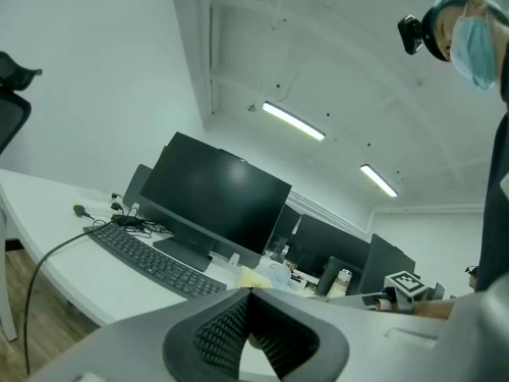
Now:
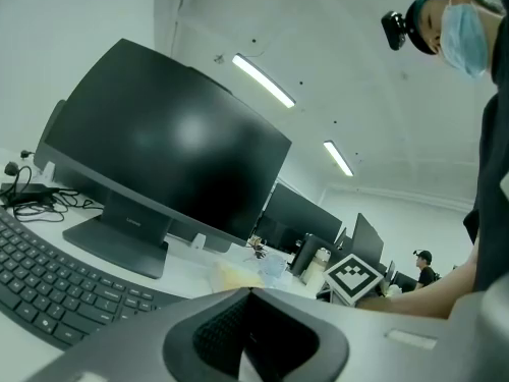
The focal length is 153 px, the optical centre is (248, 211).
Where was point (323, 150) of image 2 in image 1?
[361, 174]
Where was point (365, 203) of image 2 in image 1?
[416, 223]
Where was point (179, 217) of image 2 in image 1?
[220, 239]
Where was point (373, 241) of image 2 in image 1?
[395, 260]
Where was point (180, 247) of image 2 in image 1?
[221, 261]
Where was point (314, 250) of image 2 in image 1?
[336, 271]
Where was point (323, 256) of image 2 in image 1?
[344, 276]
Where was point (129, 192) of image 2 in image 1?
[191, 223]
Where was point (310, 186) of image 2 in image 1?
[355, 213]
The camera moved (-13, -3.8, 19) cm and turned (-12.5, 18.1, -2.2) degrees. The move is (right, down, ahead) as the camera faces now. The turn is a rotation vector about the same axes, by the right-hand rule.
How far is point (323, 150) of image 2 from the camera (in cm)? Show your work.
In image 1: (361, 174)
Lens distortion: too large to triangulate
Estimated depth ≈ 370.0 cm
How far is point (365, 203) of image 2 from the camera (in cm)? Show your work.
In image 1: (416, 223)
Lens distortion: too large to triangulate
Estimated depth ≈ 363.8 cm
